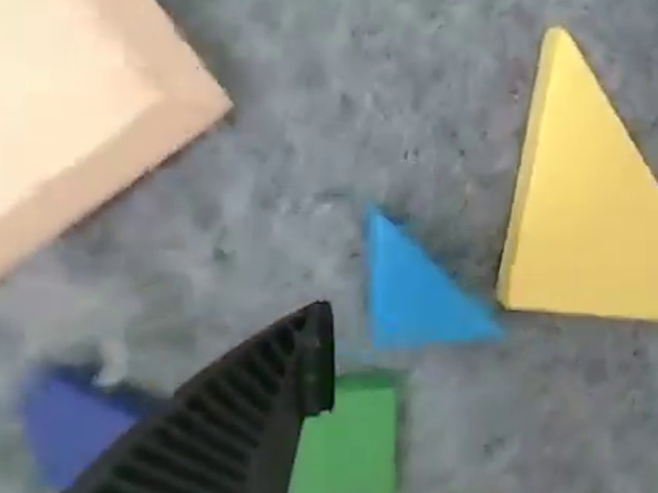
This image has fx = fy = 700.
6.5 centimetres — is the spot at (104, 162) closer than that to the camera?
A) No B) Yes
A
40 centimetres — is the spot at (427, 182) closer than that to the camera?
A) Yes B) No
A
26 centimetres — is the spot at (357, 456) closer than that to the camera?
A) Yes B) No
A
